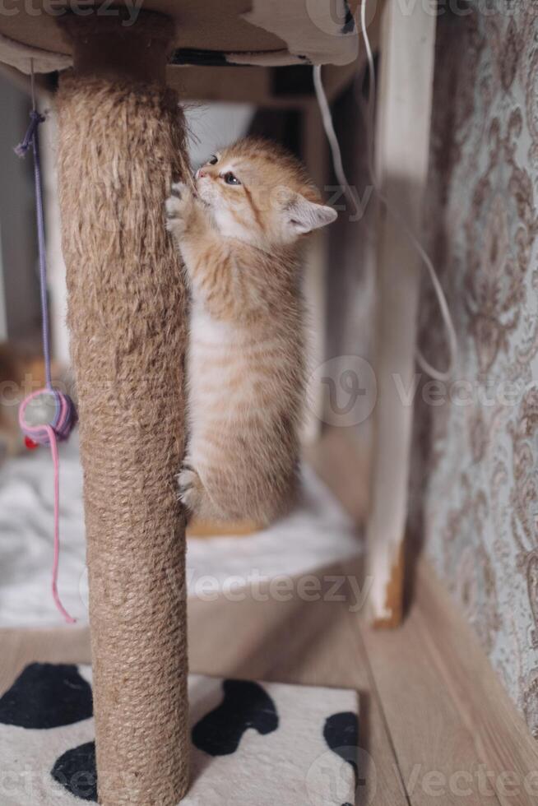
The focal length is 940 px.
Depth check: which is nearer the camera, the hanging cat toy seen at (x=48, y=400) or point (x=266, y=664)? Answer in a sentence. The hanging cat toy seen at (x=48, y=400) is closest.
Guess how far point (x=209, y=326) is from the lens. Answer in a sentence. It's roughly 0.559 metres from the lens.
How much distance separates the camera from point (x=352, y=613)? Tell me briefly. Depth: 0.834 metres.
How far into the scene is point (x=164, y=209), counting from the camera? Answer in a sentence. The depth is 0.533 metres.
